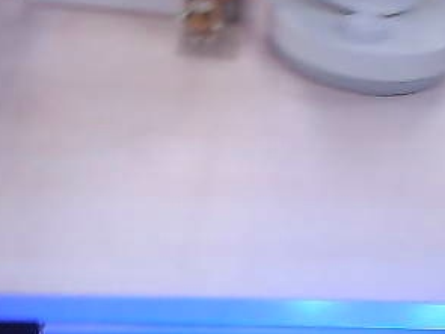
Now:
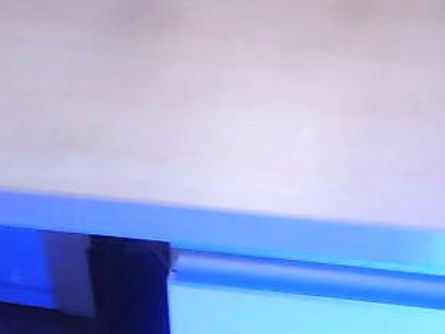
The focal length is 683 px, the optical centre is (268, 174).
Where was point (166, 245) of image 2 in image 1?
[35, 319]
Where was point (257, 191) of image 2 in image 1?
[106, 276]
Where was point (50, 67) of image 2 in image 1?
out of view
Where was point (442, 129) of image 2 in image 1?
[253, 206]
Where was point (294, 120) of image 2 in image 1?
[137, 205]
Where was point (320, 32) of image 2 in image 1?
[159, 114]
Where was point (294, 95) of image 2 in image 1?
[137, 181]
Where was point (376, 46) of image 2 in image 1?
[205, 126]
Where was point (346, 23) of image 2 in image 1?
[181, 103]
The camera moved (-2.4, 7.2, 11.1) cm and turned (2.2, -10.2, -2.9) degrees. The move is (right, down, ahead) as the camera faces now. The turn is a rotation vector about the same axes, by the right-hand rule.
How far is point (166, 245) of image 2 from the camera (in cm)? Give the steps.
Same point in image 1: (35, 319)
Lens distortion: small
With the camera's turn undone = (35, 319) rotated by (-2.2, 10.2, 2.9) degrees = (156, 331)
Parallax in y = 331 - 245 = 86 px
Pixels from centre = 331 - 174 = 157 px
Depth = (focal length * move down - pixels from centre * move ahead) / parallax = (683 * 7.2 - 157 * 11.1) / 86 = (4917.6 - 1742.7) / 86 = 3174.9 / 86 = 36.9 cm
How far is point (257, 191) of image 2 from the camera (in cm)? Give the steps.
Same point in image 1: (106, 276)
Lens distortion: small
With the camera's turn undone = (106, 276) rotated by (-2.2, 10.2, 2.9) degrees = (224, 295)
Parallax in y = 295 - 191 = 104 px
Pixels from centre = 295 - 174 = 121 px
Depth = (focal length * move down - pixels from centre * move ahead) / parallax = (683 * 7.2 - 121 * 11.1) / 104 = (4917.6 - 1343.1) / 104 = 3574.5 / 104 = 34.4 cm
